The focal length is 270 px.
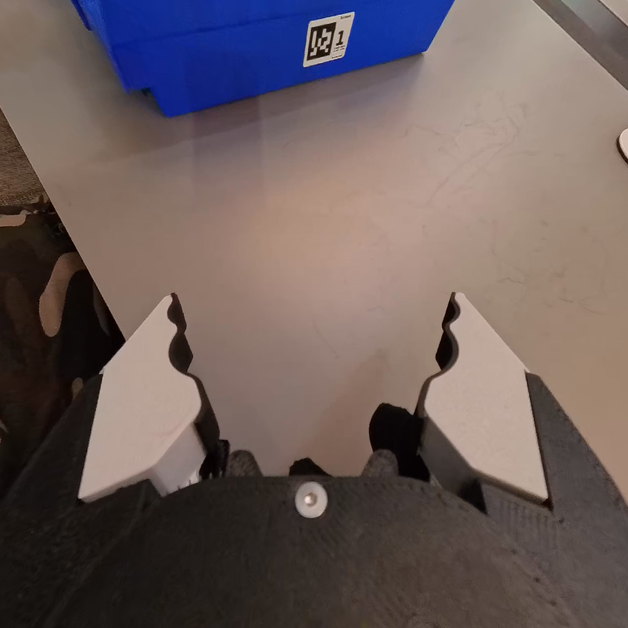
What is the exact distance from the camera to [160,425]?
0.217ft

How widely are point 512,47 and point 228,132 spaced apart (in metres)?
0.34

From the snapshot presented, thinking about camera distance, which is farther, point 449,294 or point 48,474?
point 449,294

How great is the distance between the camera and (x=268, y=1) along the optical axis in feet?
0.54

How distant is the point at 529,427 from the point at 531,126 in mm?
338

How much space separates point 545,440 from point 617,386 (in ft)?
0.72

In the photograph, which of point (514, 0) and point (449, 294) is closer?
point (449, 294)

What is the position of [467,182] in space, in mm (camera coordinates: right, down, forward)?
(133, -115, 234)

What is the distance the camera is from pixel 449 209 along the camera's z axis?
223mm

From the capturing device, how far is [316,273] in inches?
7.38

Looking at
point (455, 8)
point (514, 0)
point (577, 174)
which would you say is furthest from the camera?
point (514, 0)

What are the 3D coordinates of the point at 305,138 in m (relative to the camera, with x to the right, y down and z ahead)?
(-0.007, -0.142, 0.219)

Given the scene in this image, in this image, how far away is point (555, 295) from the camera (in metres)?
0.21

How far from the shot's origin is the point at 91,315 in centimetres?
22.7

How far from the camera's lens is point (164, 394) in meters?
0.07

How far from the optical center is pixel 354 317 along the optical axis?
183mm

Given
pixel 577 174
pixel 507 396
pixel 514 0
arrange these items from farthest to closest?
pixel 514 0, pixel 577 174, pixel 507 396

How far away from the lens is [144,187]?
0.18 meters

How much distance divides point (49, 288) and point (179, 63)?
0.19 metres

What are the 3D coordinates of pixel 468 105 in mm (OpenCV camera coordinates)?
(151, -204, 263)

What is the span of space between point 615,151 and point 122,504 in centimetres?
46.5

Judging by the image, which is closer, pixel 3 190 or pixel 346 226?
pixel 346 226

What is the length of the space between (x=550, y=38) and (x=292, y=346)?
0.48 m
